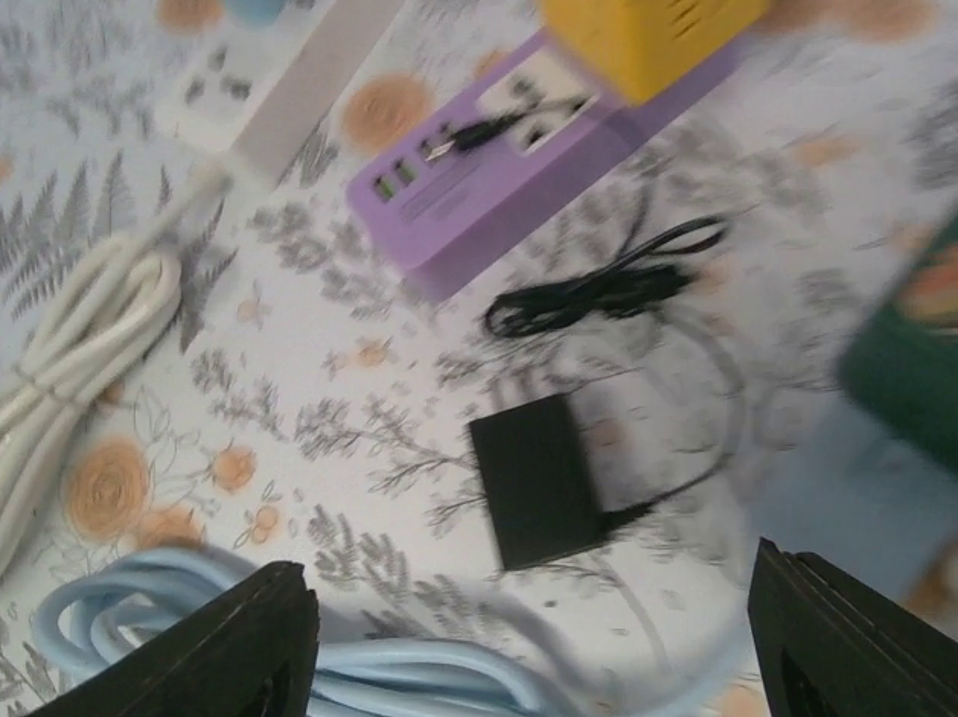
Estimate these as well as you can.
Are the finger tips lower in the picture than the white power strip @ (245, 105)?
yes
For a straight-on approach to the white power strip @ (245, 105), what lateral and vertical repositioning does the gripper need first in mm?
126 mm left and 53 mm up
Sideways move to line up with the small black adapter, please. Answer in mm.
3 mm left
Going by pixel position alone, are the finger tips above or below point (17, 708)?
above
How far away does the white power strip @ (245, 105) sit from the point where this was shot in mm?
267 mm
